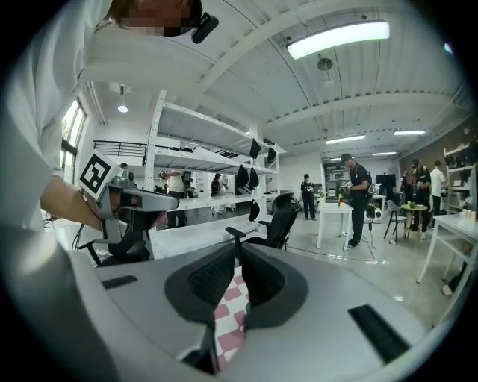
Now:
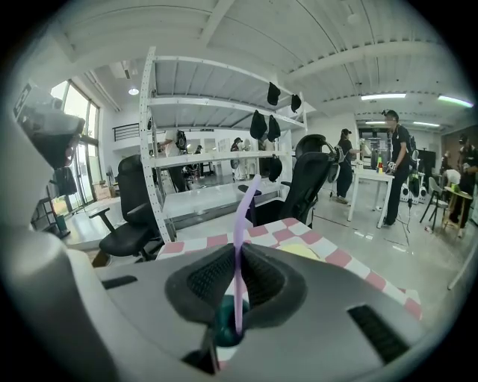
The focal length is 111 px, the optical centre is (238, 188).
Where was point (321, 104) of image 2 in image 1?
[291, 146]
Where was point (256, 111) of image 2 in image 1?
[241, 166]
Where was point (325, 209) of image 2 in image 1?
[296, 240]
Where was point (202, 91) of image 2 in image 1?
[195, 137]
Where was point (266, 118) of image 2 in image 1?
[248, 170]
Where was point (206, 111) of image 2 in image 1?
[201, 161]
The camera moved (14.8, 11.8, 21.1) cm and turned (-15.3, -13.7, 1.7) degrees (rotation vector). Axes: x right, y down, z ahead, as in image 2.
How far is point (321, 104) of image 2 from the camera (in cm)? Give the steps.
Match in image 1: (291, 146)
Lens distortion: too large to triangulate
Depth by eye ≈ 270.2 cm
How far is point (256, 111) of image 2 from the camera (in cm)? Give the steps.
Match in image 1: (241, 166)
Lens distortion: too large to triangulate
Depth by eye ≈ 91.0 cm
